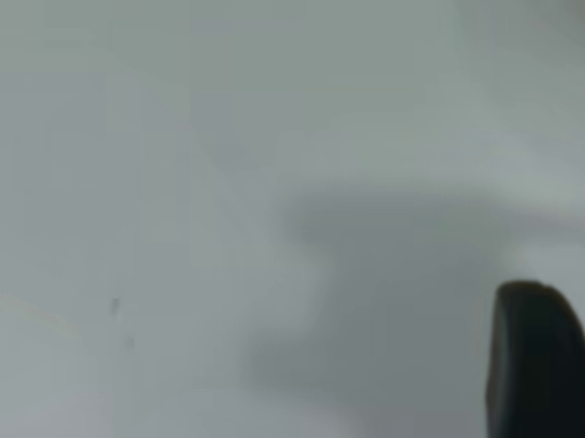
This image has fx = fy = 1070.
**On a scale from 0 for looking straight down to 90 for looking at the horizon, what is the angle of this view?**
roughly 8°

